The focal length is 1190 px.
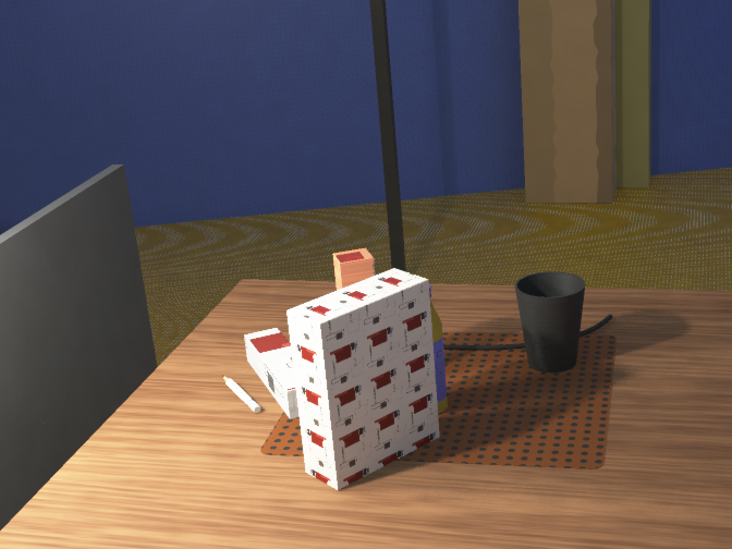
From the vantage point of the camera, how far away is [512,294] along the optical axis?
1774mm

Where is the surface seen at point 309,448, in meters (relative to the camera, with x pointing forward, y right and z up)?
(1.319, -0.062, -0.193)

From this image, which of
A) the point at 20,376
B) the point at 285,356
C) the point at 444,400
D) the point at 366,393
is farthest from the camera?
the point at 20,376

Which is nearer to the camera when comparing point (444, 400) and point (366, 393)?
point (366, 393)

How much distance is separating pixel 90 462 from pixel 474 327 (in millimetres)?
566

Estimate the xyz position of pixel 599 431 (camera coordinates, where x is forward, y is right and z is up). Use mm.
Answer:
(1370, 271, -182)

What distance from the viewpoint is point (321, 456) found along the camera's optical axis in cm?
130.5

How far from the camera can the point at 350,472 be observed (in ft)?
4.285

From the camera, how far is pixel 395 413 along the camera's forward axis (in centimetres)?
133.3

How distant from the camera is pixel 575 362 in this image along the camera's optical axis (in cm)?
153.4

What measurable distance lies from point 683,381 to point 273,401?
20.27 inches

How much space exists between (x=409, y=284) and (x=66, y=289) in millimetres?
667

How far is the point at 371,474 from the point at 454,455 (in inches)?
3.86

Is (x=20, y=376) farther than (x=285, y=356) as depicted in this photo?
Yes

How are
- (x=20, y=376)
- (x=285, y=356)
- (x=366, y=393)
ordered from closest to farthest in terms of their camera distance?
1. (x=366, y=393)
2. (x=285, y=356)
3. (x=20, y=376)

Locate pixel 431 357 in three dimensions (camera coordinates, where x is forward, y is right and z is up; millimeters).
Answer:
(1351, 75, -95)

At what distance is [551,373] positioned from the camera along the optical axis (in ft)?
4.988

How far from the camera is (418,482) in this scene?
1304mm

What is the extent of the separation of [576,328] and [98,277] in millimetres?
768

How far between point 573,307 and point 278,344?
392 millimetres

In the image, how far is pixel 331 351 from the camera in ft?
4.093

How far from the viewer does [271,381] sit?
151.7 centimetres
